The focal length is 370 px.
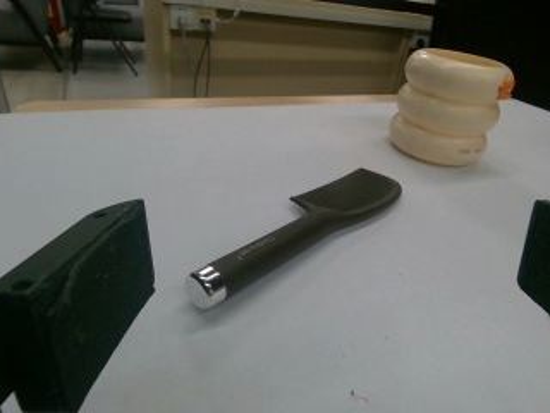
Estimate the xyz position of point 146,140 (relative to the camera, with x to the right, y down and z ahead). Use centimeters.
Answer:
(-11.6, -6.0, 34.5)

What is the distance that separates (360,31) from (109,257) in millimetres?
1909

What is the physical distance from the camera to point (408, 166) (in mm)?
365

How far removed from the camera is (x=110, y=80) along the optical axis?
2.762 m

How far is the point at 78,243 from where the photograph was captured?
7.1 cm

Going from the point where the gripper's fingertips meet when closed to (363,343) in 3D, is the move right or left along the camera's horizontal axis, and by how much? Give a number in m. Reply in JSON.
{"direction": "right", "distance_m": 0.027}

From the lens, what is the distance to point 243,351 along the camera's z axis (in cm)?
16.9

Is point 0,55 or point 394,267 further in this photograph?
point 0,55

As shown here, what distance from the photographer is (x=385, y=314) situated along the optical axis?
0.195 m

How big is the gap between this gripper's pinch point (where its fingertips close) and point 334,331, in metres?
0.094

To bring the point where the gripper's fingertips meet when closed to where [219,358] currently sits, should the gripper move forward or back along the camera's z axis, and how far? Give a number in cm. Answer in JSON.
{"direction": "forward", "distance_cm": 5.3}

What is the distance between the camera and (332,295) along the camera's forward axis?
20.3cm

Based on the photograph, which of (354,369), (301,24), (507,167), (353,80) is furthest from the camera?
(353,80)

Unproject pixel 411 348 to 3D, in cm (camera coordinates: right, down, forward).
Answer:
(6.7, 6.9, 17.8)

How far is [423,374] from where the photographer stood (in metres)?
0.166

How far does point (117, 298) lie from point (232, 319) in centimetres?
11.2

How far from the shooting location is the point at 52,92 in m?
2.450

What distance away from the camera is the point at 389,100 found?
63.8 centimetres

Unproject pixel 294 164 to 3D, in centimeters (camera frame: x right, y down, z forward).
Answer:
(1.8, -3.8, 33.8)

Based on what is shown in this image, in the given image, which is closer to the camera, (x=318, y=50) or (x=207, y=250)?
(x=207, y=250)

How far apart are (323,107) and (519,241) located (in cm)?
30.2

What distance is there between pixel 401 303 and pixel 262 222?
4.05 inches

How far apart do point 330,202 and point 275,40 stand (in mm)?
1519

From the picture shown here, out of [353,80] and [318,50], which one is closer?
[318,50]

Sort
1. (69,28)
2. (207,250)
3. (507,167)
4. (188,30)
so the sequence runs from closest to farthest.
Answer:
1. (207,250)
2. (507,167)
3. (188,30)
4. (69,28)

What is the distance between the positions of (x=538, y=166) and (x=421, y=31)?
5.566ft

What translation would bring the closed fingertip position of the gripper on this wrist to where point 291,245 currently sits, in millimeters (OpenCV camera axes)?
(-7, 20, 103)
